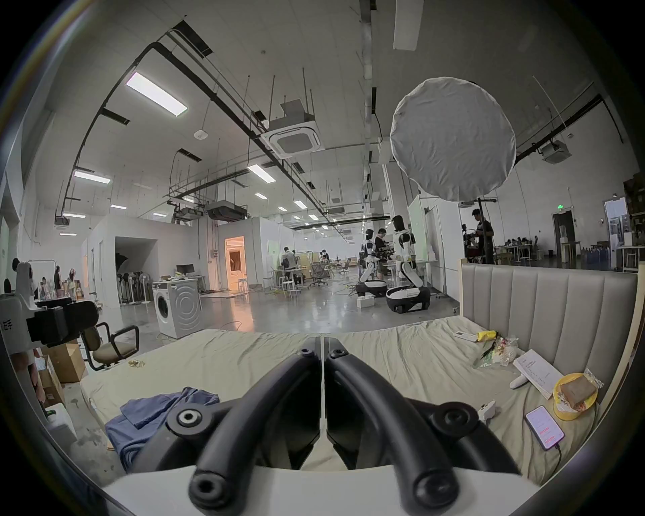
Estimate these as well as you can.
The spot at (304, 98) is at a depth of 3876 millimeters.
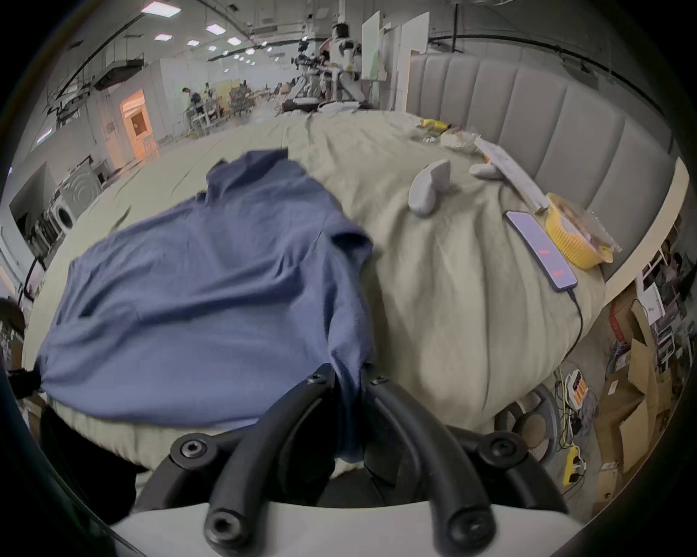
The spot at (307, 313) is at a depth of 143 millimeters.
